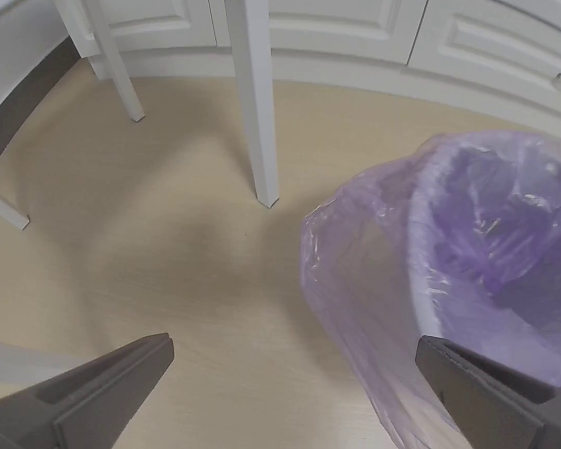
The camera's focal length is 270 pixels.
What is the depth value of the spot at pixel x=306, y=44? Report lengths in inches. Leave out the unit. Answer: 18.3
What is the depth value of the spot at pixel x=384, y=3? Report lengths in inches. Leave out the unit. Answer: 14.2
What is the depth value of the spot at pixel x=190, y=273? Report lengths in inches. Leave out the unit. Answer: 14.6
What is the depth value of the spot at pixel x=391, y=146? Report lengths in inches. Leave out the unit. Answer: 18.5
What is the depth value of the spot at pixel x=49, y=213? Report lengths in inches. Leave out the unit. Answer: 16.6
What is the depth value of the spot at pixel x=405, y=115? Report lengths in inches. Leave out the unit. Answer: 20.1
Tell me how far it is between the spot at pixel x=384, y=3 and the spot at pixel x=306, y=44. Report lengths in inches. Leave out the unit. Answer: 6.7
